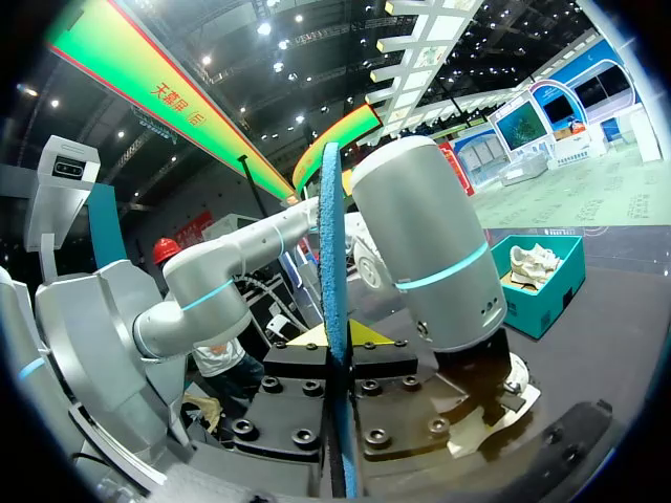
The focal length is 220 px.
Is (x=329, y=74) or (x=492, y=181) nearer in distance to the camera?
(x=329, y=74)

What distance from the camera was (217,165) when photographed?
7.028 m

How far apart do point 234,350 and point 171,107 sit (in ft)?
19.112

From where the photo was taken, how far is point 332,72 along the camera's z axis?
5.321 meters

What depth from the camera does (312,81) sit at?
5405 mm

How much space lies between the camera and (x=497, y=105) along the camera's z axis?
6535 millimetres

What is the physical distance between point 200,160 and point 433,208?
798.5cm

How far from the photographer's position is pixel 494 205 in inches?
170.62

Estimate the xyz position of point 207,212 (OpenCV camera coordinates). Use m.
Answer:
(-4.729, -1.026, 6.867)

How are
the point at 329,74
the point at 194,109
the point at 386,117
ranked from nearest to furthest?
the point at 194,109 → the point at 329,74 → the point at 386,117

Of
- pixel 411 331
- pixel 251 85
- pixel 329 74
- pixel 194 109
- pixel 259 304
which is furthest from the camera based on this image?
pixel 329 74

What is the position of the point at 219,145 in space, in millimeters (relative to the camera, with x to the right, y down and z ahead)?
(-3673, -2930, 5623)

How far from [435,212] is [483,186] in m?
8.090

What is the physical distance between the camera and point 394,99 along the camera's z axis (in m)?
6.838

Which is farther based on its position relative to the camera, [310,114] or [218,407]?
[310,114]

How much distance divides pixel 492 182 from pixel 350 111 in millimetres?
5653

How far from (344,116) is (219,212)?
562.1cm

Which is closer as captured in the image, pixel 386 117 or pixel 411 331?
pixel 411 331

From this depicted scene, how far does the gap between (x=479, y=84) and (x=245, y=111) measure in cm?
917.4

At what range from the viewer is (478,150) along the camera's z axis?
628.9 centimetres

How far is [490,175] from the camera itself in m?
6.133

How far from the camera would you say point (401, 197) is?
0.534 feet

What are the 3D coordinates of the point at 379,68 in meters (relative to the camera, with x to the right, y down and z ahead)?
(1.271, -5.608, 5.550)
